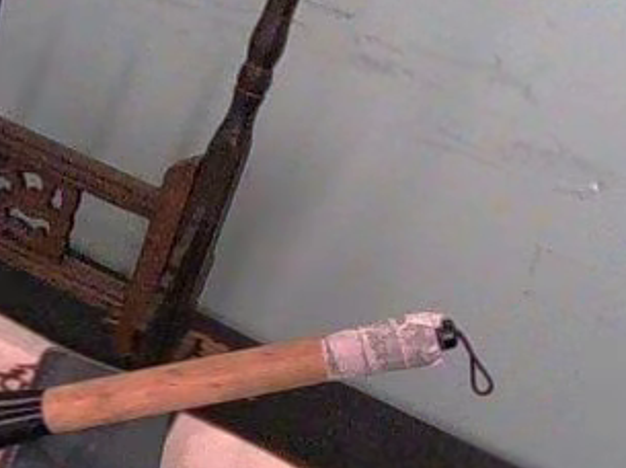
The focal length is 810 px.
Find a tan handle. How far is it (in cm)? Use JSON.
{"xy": [397, 343], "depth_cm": 21.7}
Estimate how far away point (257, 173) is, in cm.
42.8
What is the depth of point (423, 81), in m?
0.387
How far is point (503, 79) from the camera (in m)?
0.376
